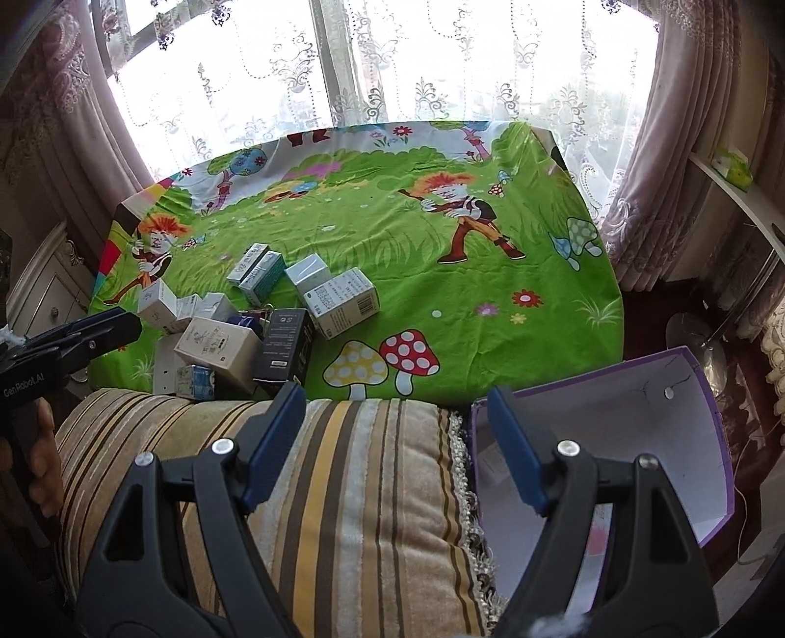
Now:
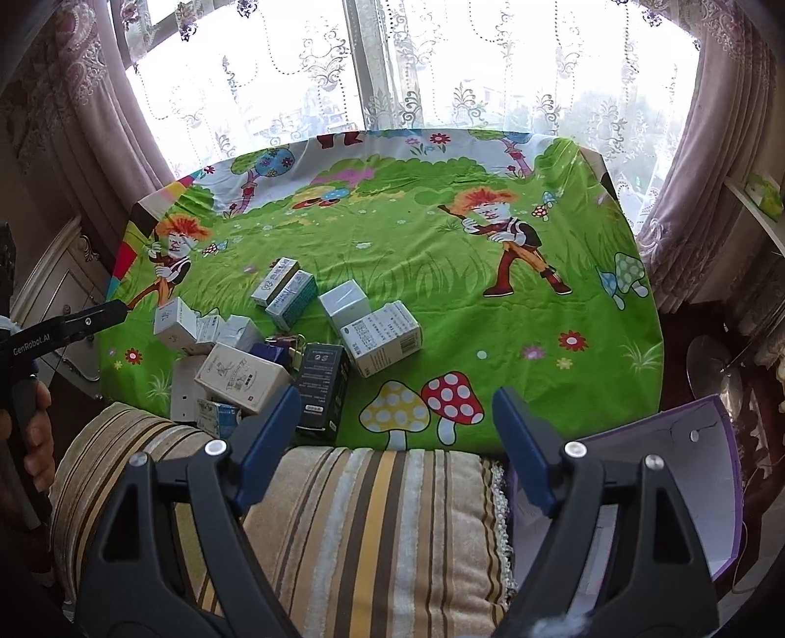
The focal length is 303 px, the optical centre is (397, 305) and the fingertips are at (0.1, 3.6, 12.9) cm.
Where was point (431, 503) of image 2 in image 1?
[381, 438]
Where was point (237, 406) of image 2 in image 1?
[210, 367]
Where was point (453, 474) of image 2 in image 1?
[406, 415]
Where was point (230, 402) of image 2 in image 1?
[204, 365]
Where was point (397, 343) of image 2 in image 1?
[355, 304]
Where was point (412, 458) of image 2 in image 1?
[366, 403]
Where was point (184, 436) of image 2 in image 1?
[159, 402]
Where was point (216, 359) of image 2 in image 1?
[193, 330]
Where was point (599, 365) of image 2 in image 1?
[555, 320]
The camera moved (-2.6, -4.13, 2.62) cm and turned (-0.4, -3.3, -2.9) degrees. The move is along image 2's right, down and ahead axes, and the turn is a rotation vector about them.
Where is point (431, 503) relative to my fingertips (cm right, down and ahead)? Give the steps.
In image 1: (381, 438)
Lens distortion: too large to triangulate
Depth ≈ 16.7 cm
Right of the camera ≈ 2.3 cm
Down from the camera ≈ 13.1 cm
From the fingertips = (right, down, depth) − fingertips = (2.3, 13.1, 16.7) − (0.1, 3.6, 12.9) = (2.2, 9.5, 3.8) cm
Would the fingertips close on that exact spot? no
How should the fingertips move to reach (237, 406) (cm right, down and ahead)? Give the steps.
In image 1: (210, 367)
Lens distortion: too large to triangulate
Depth ≈ 23.9 cm
Right of the camera ≈ -14.8 cm
Down from the camera ≈ 9.3 cm
From the fingertips = (right, down, depth) − fingertips = (-14.8, 9.3, 23.9) − (0.1, 3.6, 12.9) = (-14.9, 5.7, 11.0) cm
Would the fingertips close on that exact spot? no
